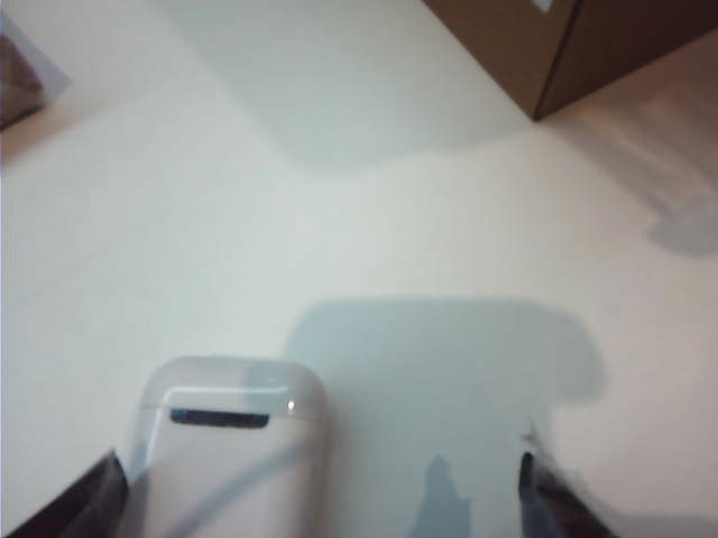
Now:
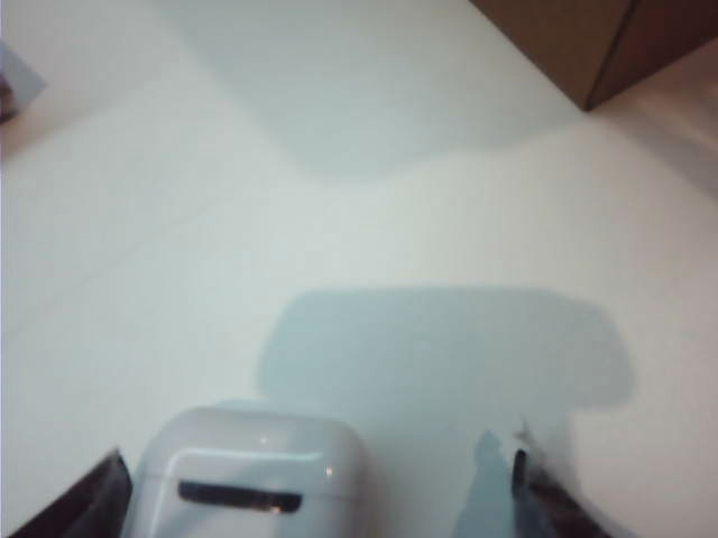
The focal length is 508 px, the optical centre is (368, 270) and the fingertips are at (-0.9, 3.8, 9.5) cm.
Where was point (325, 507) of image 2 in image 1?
[288, 423]
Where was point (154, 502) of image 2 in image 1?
[152, 426]
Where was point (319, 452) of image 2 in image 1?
[284, 386]
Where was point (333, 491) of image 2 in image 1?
[294, 415]
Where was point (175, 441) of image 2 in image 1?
[167, 381]
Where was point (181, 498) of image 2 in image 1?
[173, 421]
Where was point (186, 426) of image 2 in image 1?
[177, 370]
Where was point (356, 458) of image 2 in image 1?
[315, 390]
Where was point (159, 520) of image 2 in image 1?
[157, 438]
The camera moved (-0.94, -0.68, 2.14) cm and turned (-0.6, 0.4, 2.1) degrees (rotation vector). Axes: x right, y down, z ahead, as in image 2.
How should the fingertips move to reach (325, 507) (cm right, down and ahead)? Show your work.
Same point in image 1: (288, 423)
Lens distortion: small
Corrected for the turn = (288, 423) rotated by (0.6, -0.4, -2.1) degrees = (290, 420)
Shift in y = 420 - 507 = -87 px
Pixels from centre = 420 - 270 = 150 px
Depth = (focal length × move down - pixels from centre × move ahead) / shift = (508 × (-0.68) - 150 × 2.14) / (-87) = (-345.44 - 321) / (-87) = -666.44 / (-87) = 7.7 cm
Right of the camera = (x - centre x) × depth / focal length = (325 - 368) × 7.7 / 508 = -0.7 cm
Down from the camera = (y - centre y) × depth / focal length = (507 - 270) × 7.7 / 508 = 3.6 cm
From the fingertips = (right, down, depth) - fingertips = (-0.7, 3.6, 7.7) - (-0.9, 3.8, 9.5) = (0.2, -0.2, -1.8) cm
Between the fingers? maybe
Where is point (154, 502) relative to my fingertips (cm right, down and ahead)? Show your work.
Same point in image 1: (152, 426)
Lens distortion: small
Corrected for the turn = (152, 426) rotated by (0.6, -0.4, -2.1) degrees = (154, 429)
Shift in y = 429 - 502 = -73 px
Pixels from centre = 429 - 270 = 159 px
Depth = (focal length × move down - pixels from centre × move ahead) / shift = (508 × (-0.68) - 159 × 2.14) / (-73) = (-345.44 - 340.26) / (-73) = -685.7 / (-73) = 9.4 cm
Right of the camera = (x - centre x) × depth / focal length = (154 - 368) × 9.4 / 508 = -4.0 cm
Down from the camera = (y - centre y) × depth / focal length = (502 - 270) × 9.4 / 508 = 4.3 cm
From the fingertips = (right, down, depth) - fingertips = (-4.0, 4.3, 9.4) - (-0.9, 3.8, 9.5) = (-3.1, 0.5, -0.1) cm
Between the fingers? maybe
